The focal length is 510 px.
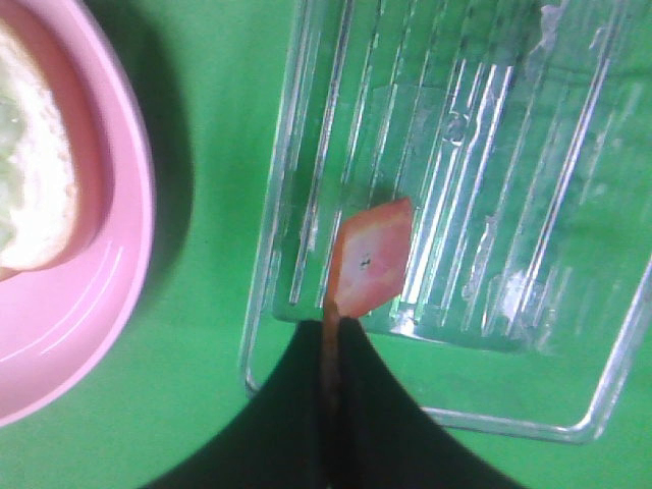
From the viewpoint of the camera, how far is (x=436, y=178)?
203 millimetres

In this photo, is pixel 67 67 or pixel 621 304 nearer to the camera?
pixel 67 67

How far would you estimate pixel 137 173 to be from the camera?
17.1cm

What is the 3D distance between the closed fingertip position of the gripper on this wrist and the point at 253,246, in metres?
0.09

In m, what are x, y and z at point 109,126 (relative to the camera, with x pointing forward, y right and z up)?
(0.176, -0.074, 0.034)

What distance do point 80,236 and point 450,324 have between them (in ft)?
0.50

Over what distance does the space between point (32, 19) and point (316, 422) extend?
159mm

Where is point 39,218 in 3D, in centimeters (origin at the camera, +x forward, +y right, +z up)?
(17.5, -9.7, 0.3)

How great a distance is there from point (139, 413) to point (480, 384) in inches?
5.95

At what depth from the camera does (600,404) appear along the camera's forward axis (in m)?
0.24

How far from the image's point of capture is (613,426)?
0.24m

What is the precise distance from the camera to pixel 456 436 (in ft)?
0.79

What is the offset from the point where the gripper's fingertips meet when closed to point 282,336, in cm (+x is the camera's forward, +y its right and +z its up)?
(9.9, -1.9, -1.6)

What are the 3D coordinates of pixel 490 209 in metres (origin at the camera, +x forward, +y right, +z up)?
(0.208, 0.067, 0.007)

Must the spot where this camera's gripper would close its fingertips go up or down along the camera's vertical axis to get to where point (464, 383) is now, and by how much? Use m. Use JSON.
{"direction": "down", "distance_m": 0.039}

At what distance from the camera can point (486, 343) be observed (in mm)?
226

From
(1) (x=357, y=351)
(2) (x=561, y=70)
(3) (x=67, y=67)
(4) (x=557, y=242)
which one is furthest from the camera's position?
(4) (x=557, y=242)

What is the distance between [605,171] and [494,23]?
0.07 meters

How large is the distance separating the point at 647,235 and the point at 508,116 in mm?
81

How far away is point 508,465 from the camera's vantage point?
0.25 meters

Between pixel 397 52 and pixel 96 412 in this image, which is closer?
pixel 397 52

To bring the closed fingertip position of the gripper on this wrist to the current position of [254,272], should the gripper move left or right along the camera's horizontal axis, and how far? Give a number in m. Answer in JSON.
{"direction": "left", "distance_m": 0.030}

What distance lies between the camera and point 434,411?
0.19 m

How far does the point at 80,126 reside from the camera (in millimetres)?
170

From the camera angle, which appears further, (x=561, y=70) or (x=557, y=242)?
(x=557, y=242)

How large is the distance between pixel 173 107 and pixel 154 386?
0.12m

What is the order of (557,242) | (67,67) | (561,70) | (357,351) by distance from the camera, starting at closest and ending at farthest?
(357,351), (67,67), (561,70), (557,242)
